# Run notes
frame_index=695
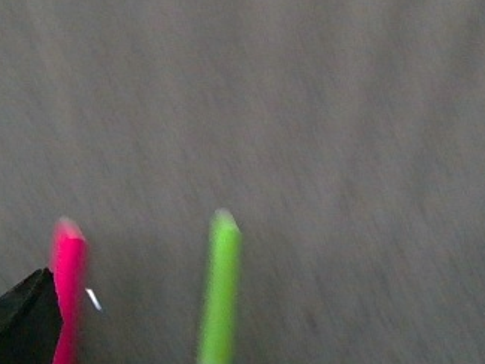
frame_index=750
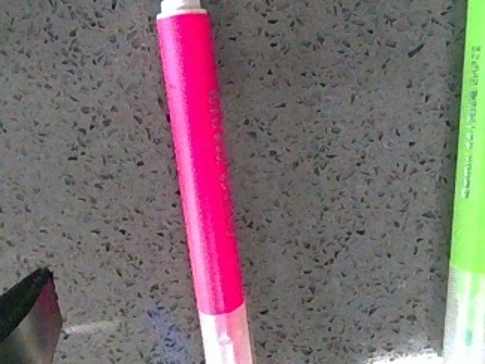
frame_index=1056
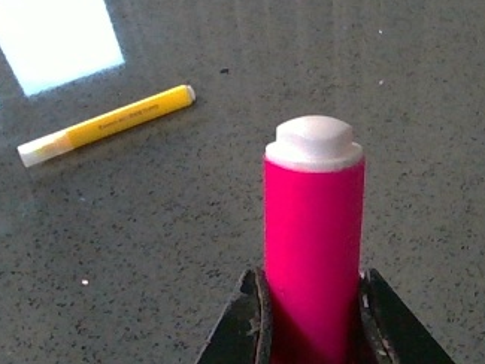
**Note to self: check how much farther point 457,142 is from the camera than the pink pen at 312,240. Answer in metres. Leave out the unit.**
0.299

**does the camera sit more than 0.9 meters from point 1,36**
No.

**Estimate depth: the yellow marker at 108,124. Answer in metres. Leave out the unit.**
0.433

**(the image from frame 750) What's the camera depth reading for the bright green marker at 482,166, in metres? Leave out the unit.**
0.173

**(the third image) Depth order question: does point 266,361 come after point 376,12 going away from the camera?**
No.

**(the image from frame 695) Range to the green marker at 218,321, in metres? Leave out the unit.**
0.340

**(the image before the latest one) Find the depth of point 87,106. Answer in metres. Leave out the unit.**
0.189

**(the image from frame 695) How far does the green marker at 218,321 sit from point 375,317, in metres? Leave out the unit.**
0.094

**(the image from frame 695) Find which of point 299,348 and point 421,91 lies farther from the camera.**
point 421,91

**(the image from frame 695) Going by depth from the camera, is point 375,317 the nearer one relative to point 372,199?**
Yes.

